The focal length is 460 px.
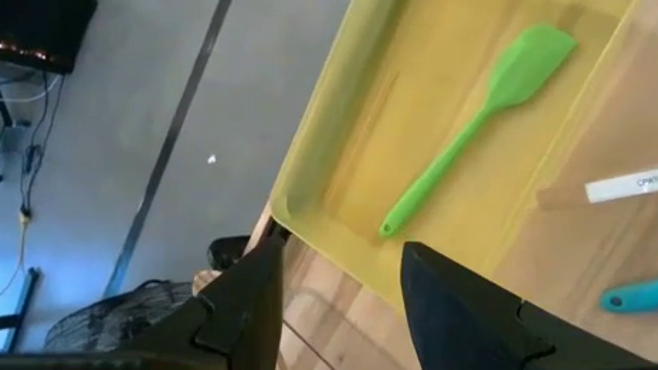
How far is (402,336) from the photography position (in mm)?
397

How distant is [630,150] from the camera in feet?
1.036

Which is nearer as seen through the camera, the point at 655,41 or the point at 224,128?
the point at 655,41

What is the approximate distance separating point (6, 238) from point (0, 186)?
37.3 centimetres

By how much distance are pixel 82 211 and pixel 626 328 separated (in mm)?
2578

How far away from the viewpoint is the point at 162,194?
2017 mm

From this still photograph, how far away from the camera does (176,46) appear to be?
2017 millimetres

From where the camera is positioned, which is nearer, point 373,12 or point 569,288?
point 569,288

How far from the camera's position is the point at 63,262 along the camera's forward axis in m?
2.482

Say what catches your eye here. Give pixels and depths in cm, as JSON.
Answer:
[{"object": "yellow tray", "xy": [342, 98], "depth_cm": 41.4}, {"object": "green spatula", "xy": [526, 67], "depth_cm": 34.7}]

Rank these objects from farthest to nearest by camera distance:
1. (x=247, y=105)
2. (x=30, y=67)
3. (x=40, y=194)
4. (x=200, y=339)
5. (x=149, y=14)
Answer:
(x=40, y=194) > (x=30, y=67) > (x=149, y=14) > (x=247, y=105) > (x=200, y=339)

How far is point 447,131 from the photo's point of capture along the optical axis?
0.387 meters

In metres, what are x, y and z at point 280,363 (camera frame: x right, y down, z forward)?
(-0.051, 0.184, 0.467)

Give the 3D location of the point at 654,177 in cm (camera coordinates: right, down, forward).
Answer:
(18.4, -0.4, 27.1)

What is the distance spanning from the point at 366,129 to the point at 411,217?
92 millimetres

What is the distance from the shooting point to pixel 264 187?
1671mm

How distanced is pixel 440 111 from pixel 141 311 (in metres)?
1.499

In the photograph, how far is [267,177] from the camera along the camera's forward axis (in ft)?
5.459
